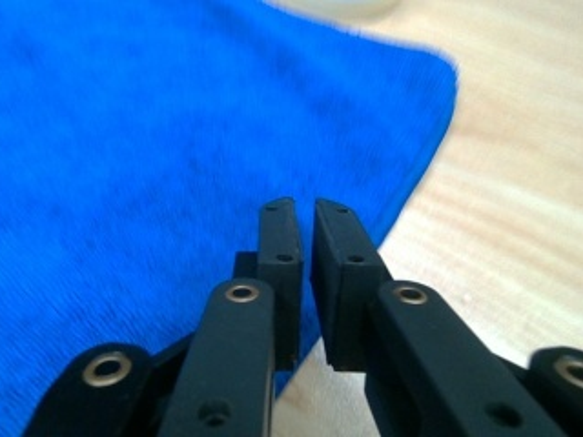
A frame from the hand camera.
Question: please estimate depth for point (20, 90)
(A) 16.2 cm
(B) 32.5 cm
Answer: (A)

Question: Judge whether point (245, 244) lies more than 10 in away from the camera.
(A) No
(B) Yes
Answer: (A)

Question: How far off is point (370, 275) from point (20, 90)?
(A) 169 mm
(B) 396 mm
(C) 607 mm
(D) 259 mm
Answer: (A)

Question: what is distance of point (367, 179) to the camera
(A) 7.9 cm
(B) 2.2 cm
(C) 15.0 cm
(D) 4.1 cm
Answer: (C)

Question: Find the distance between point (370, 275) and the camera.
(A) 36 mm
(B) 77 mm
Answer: (B)

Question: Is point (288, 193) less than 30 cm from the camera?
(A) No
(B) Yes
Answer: (B)

